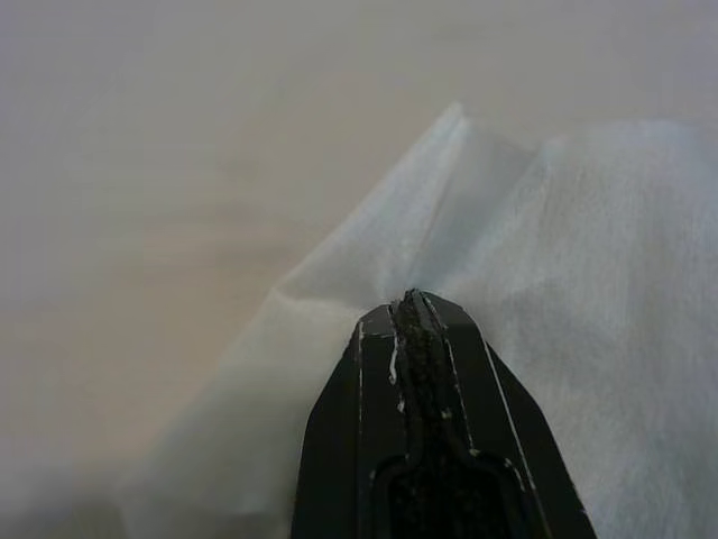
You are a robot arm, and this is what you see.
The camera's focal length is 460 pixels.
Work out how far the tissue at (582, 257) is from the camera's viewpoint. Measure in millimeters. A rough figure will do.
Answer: 93 millimetres
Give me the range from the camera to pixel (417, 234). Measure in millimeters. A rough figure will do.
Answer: 103 millimetres
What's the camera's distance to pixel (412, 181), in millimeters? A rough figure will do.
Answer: 104 millimetres
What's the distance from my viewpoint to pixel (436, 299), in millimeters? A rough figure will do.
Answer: 90 millimetres
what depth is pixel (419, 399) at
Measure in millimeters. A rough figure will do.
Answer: 66 millimetres
